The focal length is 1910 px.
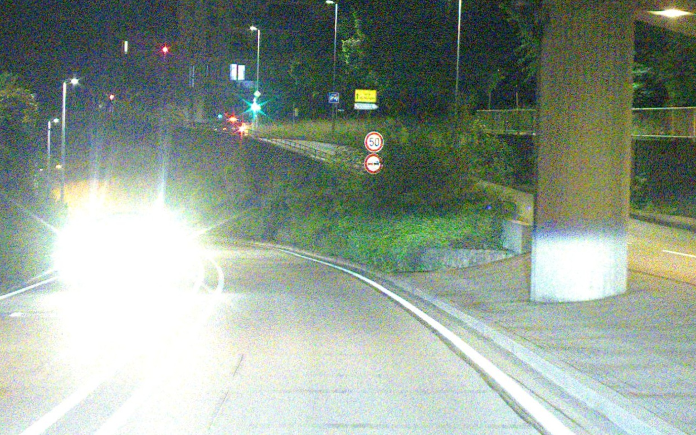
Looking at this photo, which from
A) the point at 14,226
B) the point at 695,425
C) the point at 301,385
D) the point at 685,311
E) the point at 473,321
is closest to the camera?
the point at 695,425

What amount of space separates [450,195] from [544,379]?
28018mm

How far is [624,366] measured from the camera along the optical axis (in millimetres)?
16946

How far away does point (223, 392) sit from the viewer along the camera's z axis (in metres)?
15.8

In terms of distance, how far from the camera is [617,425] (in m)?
13.4

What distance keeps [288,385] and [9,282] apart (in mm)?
19854

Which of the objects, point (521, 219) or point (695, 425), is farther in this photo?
point (521, 219)

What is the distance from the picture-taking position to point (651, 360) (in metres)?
17.5

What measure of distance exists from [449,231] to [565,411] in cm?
2779

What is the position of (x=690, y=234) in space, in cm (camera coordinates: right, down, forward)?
(885, 45, 4935)

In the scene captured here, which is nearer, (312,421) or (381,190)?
(312,421)

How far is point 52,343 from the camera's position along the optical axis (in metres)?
21.3

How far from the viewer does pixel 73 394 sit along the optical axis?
619 inches

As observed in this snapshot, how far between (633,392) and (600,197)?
11862 mm

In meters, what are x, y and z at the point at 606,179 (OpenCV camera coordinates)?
(3.56, -0.52, 26.31)

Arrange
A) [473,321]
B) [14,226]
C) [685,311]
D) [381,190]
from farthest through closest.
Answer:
[381,190]
[14,226]
[473,321]
[685,311]

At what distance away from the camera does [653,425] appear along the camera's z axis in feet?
40.7

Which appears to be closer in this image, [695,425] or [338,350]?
[695,425]

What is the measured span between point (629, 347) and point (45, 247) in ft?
90.3

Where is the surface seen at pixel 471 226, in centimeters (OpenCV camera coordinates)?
(272, 21, 4231)

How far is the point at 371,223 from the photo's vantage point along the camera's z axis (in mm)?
55558

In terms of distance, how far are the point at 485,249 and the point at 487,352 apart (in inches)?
815

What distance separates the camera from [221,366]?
18.3 m
